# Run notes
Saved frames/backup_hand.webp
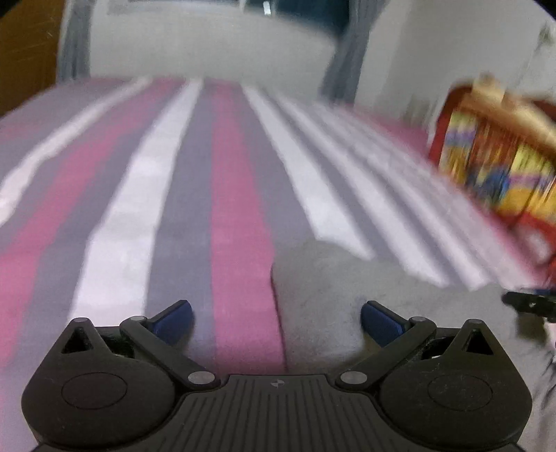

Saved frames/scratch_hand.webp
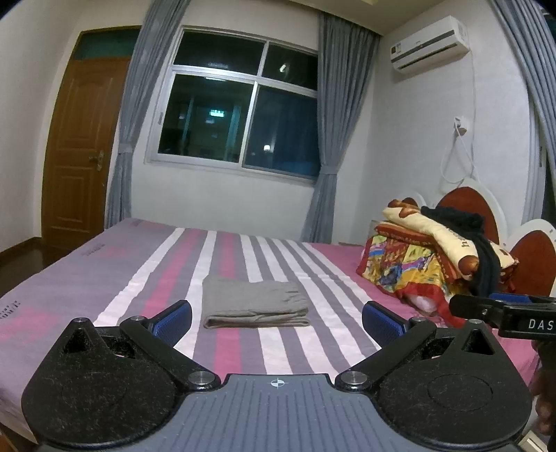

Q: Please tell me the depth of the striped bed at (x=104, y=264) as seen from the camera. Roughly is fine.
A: About 783 mm.
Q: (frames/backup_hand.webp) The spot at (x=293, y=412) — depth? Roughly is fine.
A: About 49 mm.
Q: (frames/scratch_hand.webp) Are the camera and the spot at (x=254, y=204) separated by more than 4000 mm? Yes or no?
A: No.
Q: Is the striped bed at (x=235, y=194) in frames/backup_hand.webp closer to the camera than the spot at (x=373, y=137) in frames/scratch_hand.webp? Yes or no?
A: Yes.
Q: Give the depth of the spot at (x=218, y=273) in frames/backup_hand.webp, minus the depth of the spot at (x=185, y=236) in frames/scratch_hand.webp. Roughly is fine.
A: -1211 mm.
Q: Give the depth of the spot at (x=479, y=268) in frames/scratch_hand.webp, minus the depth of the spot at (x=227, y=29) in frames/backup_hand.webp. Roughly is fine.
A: -504 mm.
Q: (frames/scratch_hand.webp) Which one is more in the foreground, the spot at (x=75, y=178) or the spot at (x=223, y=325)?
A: The spot at (x=223, y=325).
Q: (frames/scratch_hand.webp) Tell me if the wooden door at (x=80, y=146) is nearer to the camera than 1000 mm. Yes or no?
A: No.
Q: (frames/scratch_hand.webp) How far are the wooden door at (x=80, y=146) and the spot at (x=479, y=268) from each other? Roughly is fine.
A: About 2899 mm.
